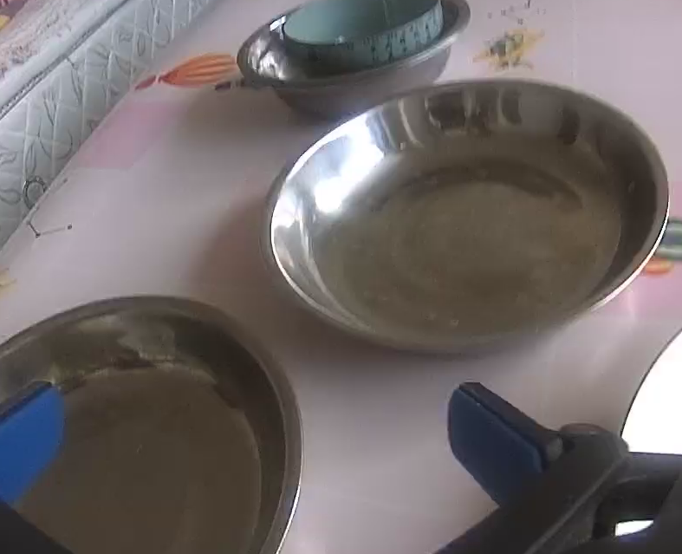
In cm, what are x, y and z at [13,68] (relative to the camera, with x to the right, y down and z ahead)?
(-41.2, -26.5, 72.1)

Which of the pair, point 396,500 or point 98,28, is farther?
point 98,28

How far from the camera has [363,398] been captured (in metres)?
0.271

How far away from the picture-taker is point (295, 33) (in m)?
0.451

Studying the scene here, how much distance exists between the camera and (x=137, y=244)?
0.390 meters

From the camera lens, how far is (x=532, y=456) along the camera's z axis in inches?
3.79

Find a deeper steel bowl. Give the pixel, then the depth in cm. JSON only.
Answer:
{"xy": [469, 229], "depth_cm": 32.8}

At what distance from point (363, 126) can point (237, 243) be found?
9.9 centimetres

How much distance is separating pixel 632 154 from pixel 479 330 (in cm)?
11.7

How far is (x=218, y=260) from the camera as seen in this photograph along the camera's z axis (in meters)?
0.360

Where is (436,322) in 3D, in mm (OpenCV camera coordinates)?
(43, 20, 289)

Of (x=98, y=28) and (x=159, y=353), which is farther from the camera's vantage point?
(x=98, y=28)

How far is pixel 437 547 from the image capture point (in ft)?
0.705

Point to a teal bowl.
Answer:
(365, 17)

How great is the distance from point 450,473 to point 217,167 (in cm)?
27.8

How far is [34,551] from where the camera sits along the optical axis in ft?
0.192

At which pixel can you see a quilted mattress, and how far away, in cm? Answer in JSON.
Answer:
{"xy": [3, 159], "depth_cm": 72.5}

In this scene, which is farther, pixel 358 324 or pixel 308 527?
pixel 358 324

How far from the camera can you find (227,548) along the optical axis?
0.232 meters

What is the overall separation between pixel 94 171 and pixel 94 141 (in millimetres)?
51
